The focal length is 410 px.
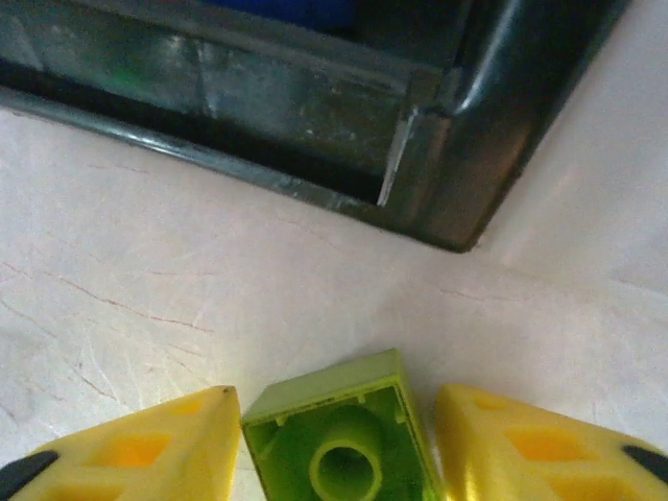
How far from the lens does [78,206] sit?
106 millimetres

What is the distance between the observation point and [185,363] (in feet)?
0.338

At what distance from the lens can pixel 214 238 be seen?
0.329ft

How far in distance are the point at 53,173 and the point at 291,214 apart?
65mm

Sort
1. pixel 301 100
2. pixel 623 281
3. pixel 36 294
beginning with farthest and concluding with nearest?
pixel 36 294, pixel 623 281, pixel 301 100

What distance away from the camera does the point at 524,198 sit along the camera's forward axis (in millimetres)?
89

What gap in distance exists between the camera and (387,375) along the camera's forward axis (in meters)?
0.077

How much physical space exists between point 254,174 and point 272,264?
0.037m

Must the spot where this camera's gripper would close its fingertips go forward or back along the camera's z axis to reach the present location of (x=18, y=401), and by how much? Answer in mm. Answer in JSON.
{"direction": "forward", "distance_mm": 19}

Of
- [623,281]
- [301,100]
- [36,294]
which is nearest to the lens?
[301,100]

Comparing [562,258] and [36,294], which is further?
[36,294]

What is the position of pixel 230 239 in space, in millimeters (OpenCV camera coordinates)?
(-24, -3, 100)

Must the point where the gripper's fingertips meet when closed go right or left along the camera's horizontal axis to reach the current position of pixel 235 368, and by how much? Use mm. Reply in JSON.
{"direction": "left", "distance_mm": 25}

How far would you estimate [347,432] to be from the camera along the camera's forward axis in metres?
0.079

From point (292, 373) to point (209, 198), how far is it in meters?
0.047

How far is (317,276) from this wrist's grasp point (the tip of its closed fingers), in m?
0.030

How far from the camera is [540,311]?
0.090 m

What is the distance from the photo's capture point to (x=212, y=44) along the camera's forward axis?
53 mm

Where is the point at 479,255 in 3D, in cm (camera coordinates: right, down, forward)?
(3.3, 0.1, 9.1)

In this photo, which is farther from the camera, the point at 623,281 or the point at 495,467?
the point at 623,281

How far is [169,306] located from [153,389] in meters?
0.022

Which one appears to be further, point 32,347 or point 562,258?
point 32,347

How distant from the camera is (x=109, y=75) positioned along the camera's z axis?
0.064 metres

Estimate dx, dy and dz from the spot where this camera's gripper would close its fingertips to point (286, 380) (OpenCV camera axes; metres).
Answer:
(-0.012, -0.004, 0.006)

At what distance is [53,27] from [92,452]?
0.066 m

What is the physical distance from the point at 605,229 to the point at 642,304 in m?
0.018

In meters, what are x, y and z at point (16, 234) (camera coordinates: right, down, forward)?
(-0.084, -0.005, 0.109)
